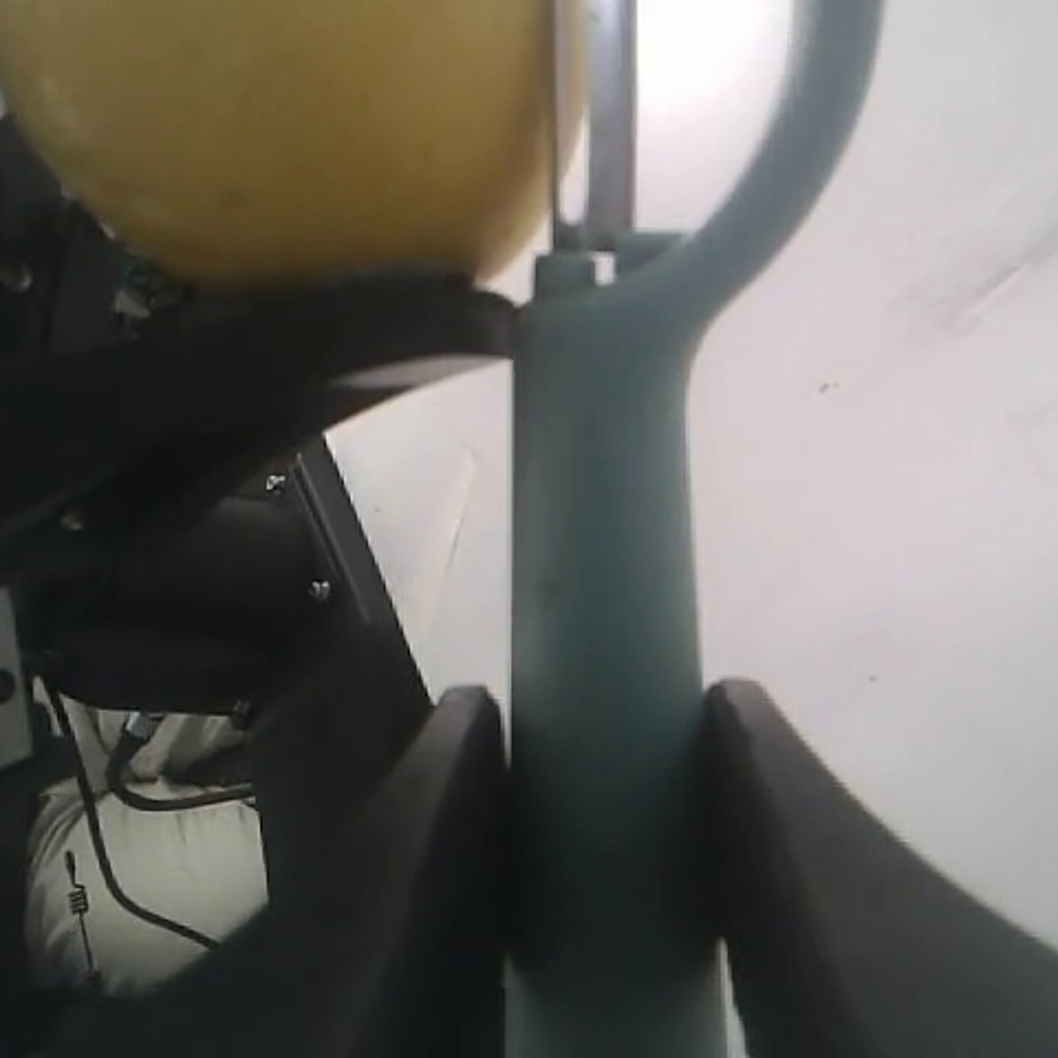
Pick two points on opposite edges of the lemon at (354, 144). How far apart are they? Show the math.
Real size ≈ 5.0 cm
Endpoints: (31, 144), (576, 144)
Size in pixels = 576 - 31 = 545 px
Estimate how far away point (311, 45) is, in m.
0.085
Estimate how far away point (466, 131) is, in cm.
9.5
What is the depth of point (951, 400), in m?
0.277
